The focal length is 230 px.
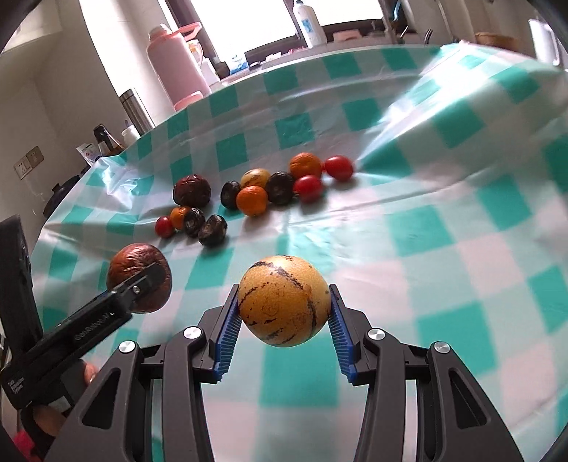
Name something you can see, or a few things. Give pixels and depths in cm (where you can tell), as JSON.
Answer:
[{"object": "dark red wrinkled fruit", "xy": [191, 190], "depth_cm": 32.7}, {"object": "white bottle", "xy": [310, 21]}, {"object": "yellowish fruit", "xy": [255, 177], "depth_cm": 29.2}, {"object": "pink thermos", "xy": [173, 54]}, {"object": "steel flask", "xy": [136, 105], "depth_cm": 53.0}]

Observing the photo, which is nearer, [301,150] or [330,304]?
[330,304]

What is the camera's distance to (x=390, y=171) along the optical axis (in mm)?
251

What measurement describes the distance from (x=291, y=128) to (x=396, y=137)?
0.529 feet

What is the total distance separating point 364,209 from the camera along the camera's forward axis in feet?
0.750

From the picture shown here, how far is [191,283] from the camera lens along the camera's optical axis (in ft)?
0.788

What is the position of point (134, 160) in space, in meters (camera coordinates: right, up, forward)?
(-0.360, 0.171, 0.437)

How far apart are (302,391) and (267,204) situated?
215 millimetres

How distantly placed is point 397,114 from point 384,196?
0.150m

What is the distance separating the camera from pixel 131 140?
0.599 m

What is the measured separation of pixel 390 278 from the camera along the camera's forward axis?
0.530 ft

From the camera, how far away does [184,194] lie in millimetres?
329

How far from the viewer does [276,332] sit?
0.285 ft

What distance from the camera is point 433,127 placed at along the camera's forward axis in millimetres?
203

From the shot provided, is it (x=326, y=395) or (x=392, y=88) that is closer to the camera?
(x=326, y=395)

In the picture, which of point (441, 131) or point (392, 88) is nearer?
point (441, 131)

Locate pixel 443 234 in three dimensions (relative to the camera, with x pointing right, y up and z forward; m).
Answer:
(0.145, -0.003, 0.167)

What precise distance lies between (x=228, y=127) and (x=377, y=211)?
0.290 metres
